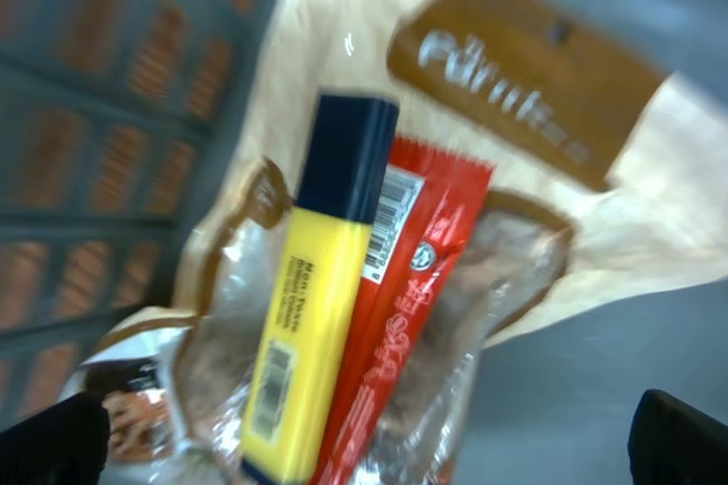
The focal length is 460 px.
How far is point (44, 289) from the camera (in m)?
0.127
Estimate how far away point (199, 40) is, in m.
0.141
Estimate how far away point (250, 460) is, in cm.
13.6
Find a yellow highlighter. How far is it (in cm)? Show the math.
Position in the image: (330, 225)
Endpoints: (275, 285), (353, 304)
Span in pixels = √((353 - 275)² + (304 - 285)²) = 80 px
Real span ≈ 2.3 cm
Distance from the camera = focal length · real span / span in pixels = 460 · 2.3 / 80 = 13.2 cm
